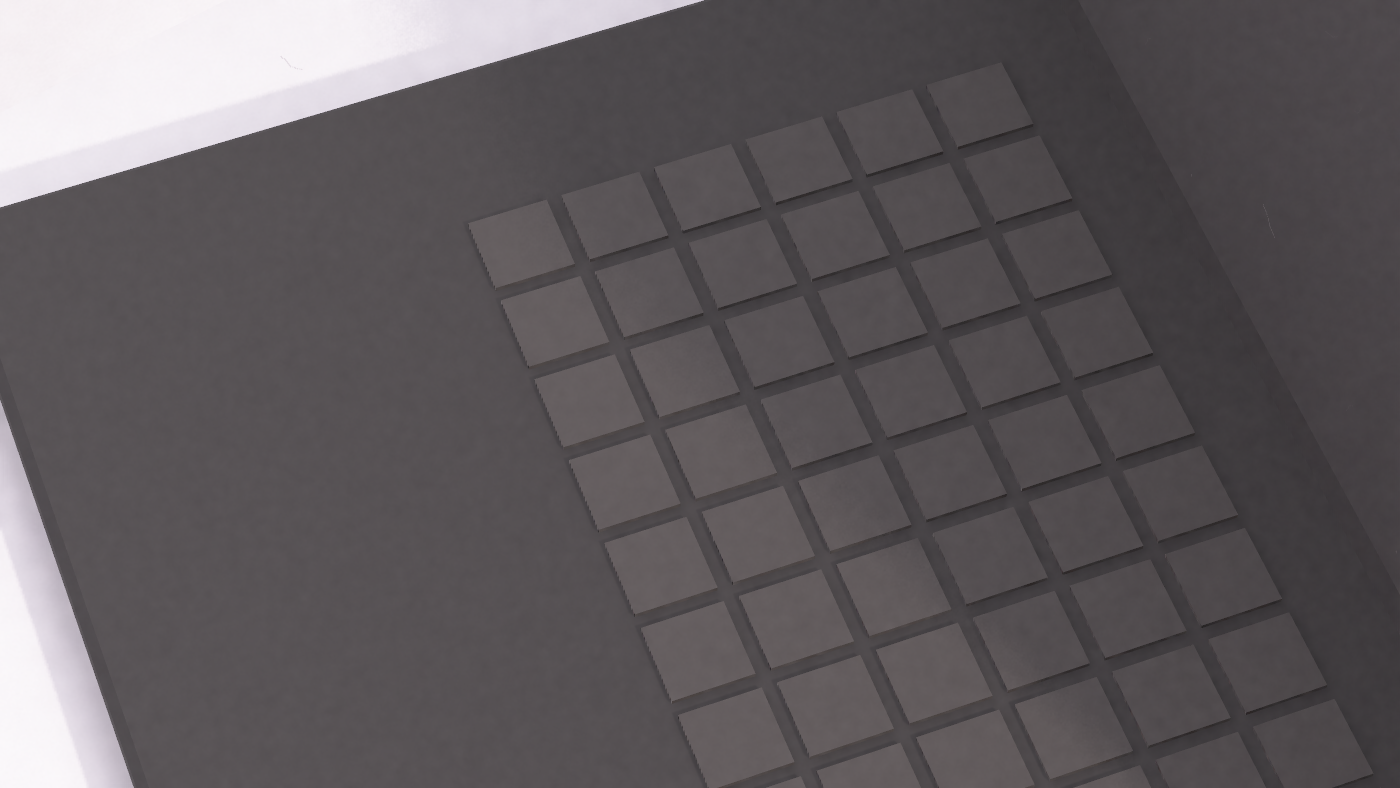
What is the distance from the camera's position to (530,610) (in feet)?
2.490

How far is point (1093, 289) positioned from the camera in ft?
2.619

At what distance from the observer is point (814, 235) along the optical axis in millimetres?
803

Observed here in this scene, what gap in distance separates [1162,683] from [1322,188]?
3.65 inches

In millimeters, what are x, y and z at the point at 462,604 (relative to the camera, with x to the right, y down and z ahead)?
(-43, 38, 759)

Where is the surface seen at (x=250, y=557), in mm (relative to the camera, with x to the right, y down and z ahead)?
(-82, 30, 764)

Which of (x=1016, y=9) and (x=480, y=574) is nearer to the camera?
(x=480, y=574)

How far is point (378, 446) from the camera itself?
2.551 feet

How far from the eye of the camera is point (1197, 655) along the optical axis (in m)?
0.754

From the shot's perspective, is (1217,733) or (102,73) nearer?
(1217,733)

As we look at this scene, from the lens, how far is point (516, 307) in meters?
0.793

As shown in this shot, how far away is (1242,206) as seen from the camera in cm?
77.6

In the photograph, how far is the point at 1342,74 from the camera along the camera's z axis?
2.378 feet

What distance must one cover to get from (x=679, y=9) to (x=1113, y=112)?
0.291 ft

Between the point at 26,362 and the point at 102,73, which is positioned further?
the point at 102,73

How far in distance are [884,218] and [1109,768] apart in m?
0.124

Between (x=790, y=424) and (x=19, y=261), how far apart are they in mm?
151

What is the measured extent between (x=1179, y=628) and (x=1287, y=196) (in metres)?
0.080

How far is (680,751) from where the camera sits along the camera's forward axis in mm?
744

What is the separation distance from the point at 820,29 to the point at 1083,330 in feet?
0.285

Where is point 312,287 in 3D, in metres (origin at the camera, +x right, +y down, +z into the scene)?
(-0.074, -0.020, 0.797)
